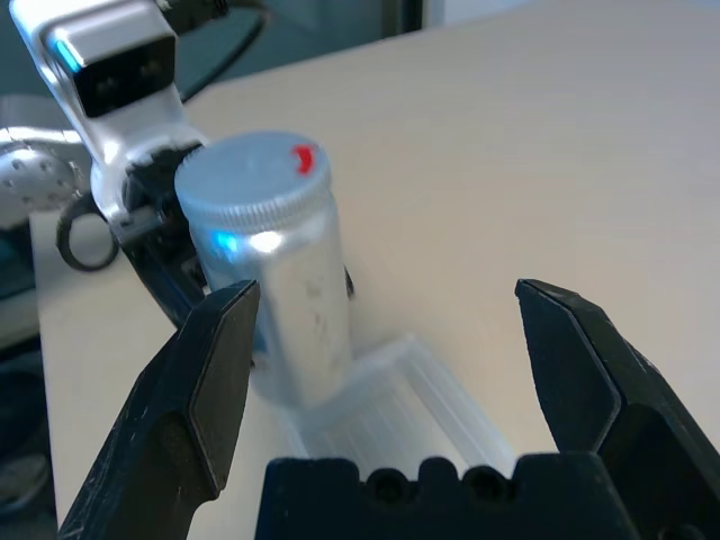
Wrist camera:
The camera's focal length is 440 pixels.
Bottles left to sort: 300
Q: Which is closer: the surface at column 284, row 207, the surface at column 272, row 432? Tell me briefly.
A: It looks like the surface at column 284, row 207 is nearer.
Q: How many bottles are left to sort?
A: 300 bottles
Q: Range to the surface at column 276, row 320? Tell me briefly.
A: 17.0 cm, roughly.
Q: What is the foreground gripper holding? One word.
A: Nothing
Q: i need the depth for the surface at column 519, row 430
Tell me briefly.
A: It's roughly 28.6 cm from the lens.
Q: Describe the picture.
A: Open black gripper jaws face a silver bottle with a grey cap bearing a red mark, beside a translucent tray on a pale table, with another robot gripper at the bottle's left.
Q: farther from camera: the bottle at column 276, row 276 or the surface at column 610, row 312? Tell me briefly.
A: My answer is the surface at column 610, row 312.
